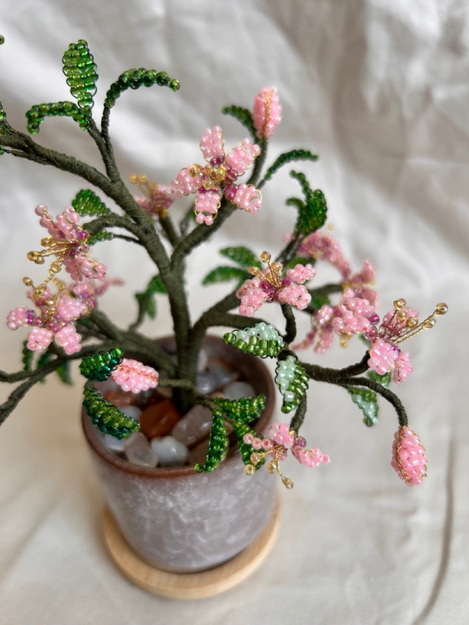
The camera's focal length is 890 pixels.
A gripper closing on the pink seed bead cluster near (219, 177) needs an opening of about 0.037 m.
The breadth of the brown pebble near (159, 419) is about 0.020 m.
A string stretched from the pink seed bead cluster near (219, 177) to the brown pebble near (159, 419) would measure 0.136 m.
